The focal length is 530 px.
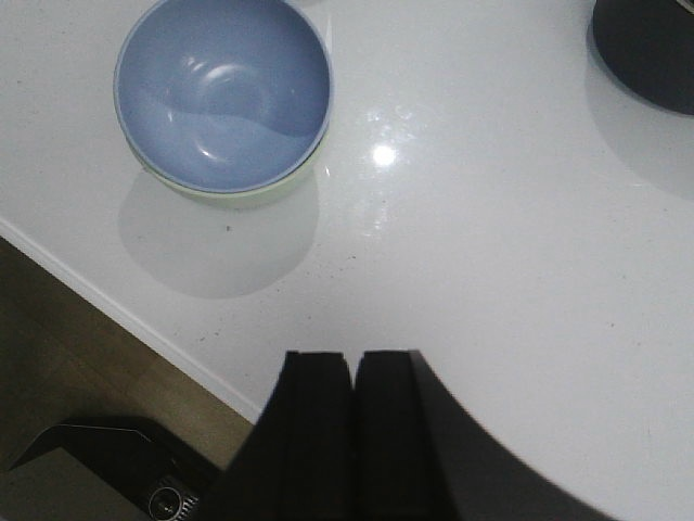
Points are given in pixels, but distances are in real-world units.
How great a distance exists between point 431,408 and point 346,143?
1.104 ft

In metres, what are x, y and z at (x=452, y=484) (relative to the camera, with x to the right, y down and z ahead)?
(0.015, 0.033, 0.076)

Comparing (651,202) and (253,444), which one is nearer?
(253,444)

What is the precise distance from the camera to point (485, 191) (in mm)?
401

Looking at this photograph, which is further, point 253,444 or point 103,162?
point 103,162

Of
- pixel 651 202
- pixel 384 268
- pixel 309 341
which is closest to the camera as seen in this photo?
pixel 309 341

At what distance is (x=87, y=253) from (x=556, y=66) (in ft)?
1.296

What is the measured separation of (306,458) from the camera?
0.083 metres

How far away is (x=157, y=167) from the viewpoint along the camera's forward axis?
32.4cm

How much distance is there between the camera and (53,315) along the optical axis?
1.035 m

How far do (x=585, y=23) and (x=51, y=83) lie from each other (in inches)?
17.56

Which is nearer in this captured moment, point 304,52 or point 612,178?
point 304,52

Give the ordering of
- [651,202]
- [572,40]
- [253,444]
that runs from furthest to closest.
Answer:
[572,40]
[651,202]
[253,444]

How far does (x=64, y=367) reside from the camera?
0.999 meters

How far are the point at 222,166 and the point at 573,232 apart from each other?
25.9 centimetres

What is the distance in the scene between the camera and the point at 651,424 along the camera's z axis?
13.44 inches

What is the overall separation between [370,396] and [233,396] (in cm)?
25.2

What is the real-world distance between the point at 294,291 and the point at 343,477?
284 millimetres

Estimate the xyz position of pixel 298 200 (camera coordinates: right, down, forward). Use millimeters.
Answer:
(-33, -35, 390)

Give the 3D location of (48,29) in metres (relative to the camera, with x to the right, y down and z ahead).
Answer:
(-0.238, -0.176, 0.435)

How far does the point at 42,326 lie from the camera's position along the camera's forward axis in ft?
3.365

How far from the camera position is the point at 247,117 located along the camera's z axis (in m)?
0.399

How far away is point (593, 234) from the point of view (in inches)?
15.42
